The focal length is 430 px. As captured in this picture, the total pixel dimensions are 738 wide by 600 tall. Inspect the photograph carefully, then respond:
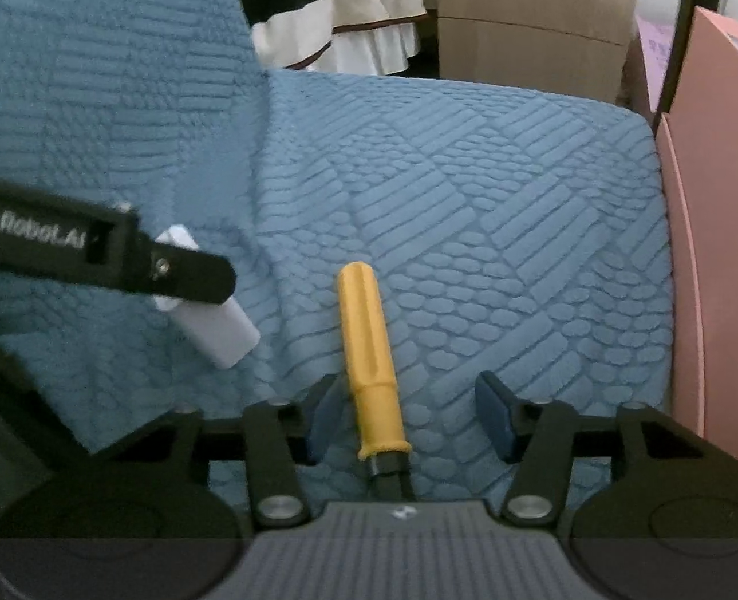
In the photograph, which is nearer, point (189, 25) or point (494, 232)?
point (494, 232)

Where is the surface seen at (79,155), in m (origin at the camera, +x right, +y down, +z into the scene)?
(-0.216, -0.102, 0.247)

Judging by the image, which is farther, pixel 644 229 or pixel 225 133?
pixel 225 133

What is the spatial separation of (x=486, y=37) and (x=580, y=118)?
636 millimetres

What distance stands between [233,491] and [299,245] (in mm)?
137

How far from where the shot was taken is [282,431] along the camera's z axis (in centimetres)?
8.5

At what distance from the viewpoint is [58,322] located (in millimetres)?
233

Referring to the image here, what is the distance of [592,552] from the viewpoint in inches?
1.70

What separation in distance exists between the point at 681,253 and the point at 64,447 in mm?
348

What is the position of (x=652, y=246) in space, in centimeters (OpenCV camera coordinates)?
(15.4, -2.9, 19.4)

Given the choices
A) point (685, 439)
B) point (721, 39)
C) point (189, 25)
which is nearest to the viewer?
point (685, 439)

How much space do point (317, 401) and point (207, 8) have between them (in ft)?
1.208

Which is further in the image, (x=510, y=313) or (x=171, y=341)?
(x=171, y=341)

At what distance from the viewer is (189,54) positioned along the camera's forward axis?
11.97 inches

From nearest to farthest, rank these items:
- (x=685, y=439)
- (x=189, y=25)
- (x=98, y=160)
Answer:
(x=685, y=439) < (x=98, y=160) < (x=189, y=25)

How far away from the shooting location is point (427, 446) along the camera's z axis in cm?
16.3

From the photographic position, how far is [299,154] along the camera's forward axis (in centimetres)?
29.2

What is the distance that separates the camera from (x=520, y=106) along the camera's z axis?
0.943ft

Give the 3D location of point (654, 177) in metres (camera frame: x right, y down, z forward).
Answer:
(0.182, -0.079, 0.221)

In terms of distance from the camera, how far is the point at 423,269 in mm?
214

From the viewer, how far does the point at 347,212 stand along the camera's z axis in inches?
9.79

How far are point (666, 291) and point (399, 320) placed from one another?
0.137m

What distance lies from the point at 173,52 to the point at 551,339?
0.354 metres
